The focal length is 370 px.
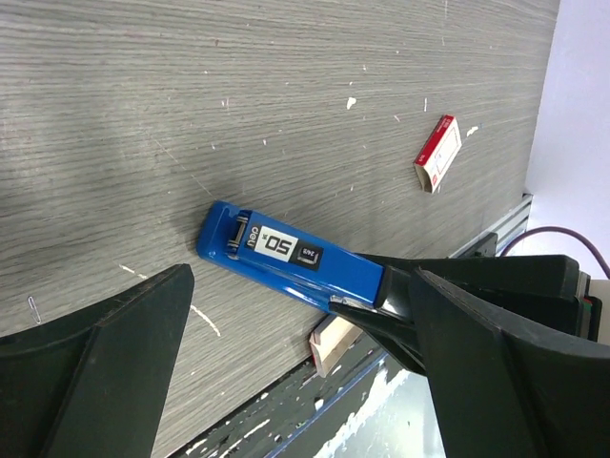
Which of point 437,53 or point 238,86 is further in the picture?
point 437,53

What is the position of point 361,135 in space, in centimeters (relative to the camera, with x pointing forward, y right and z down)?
(28.1, 4.3, -7.2)

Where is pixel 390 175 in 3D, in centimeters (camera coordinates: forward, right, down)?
(32.4, 7.4, -4.8)

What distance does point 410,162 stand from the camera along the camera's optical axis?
344 mm

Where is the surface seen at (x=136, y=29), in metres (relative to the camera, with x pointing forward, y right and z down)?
(0.153, -0.070, -0.083)

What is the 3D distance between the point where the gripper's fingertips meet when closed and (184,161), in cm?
8.3

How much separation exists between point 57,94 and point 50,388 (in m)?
0.118

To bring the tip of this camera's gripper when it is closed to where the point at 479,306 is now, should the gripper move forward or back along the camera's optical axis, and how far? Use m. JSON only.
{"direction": "back", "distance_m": 0.049}

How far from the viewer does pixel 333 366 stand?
0.329 metres

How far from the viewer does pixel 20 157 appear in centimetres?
13.6

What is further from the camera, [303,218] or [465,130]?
[465,130]

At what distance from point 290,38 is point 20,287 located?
0.591 ft

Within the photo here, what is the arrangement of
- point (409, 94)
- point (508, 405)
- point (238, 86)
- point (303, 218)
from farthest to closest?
point (409, 94) → point (303, 218) → point (238, 86) → point (508, 405)

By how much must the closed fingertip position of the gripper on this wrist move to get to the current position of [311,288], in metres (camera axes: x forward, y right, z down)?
(0.055, 0.005, 0.015)

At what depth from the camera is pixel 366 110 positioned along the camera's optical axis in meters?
0.278

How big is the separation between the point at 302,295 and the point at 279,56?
0.137 meters

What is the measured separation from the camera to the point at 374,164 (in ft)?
0.992

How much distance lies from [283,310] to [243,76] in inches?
6.06

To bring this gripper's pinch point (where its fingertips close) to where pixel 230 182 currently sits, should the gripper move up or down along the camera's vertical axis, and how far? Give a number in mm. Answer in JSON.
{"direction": "up", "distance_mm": 43}

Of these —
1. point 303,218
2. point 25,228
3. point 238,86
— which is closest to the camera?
point 25,228

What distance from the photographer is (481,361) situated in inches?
3.49

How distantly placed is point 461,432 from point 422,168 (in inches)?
11.00

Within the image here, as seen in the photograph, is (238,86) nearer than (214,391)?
Yes

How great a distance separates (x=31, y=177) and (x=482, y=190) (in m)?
0.504

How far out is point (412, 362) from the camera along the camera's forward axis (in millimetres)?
246

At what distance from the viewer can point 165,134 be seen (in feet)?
0.566

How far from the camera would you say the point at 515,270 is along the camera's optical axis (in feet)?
0.645
